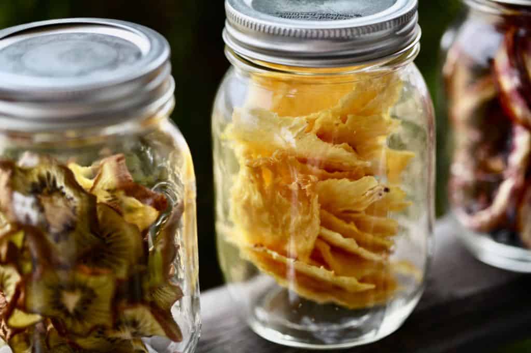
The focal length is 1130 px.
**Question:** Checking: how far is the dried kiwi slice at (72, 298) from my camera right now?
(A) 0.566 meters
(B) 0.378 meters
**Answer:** B

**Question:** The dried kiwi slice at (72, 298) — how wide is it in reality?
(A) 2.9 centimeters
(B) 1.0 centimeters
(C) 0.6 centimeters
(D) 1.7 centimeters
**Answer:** A

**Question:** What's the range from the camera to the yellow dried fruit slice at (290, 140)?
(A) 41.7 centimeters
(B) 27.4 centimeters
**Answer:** A

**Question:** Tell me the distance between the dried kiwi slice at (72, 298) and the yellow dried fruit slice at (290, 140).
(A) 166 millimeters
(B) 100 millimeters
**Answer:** B

